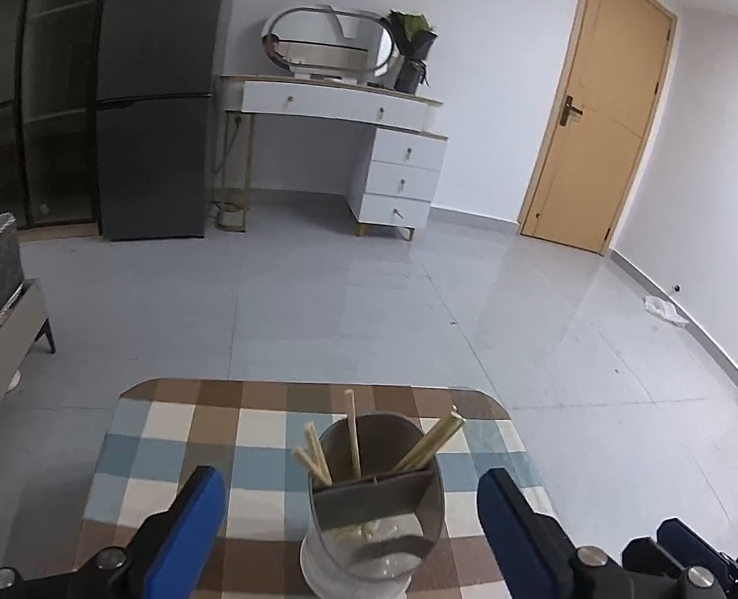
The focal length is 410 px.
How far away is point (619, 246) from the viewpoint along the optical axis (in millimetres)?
2798

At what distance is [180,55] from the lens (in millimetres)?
1241

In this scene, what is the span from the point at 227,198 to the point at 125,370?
130.4 centimetres

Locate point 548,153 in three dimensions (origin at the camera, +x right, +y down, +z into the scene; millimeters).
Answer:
(1134, -972, 2357)

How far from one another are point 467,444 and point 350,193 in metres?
1.735

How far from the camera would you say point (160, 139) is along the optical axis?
140.2 cm

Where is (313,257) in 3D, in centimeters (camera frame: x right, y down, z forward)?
(-23.0, -18.1, 172.0)

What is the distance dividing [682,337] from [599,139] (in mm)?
1377

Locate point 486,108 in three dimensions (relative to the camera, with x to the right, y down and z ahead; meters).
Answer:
(0.674, -1.123, 2.141)

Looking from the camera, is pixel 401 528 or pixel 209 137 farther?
pixel 209 137

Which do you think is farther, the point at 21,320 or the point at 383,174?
the point at 383,174

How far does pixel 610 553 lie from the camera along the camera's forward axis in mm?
750

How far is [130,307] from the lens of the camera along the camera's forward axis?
120.5cm

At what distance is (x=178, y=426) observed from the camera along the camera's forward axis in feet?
1.520

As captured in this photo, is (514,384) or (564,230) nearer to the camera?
(514,384)

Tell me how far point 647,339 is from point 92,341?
7.882 feet

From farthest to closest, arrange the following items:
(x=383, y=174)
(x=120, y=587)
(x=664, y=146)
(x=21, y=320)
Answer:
(x=664, y=146), (x=383, y=174), (x=21, y=320), (x=120, y=587)

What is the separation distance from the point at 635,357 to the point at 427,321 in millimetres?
1041

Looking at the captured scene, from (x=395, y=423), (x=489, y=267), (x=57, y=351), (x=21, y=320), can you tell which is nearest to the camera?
(x=395, y=423)

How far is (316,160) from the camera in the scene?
2157mm

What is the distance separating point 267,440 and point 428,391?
25.7 cm

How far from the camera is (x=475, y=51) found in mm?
1935

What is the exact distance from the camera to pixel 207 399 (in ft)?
1.682
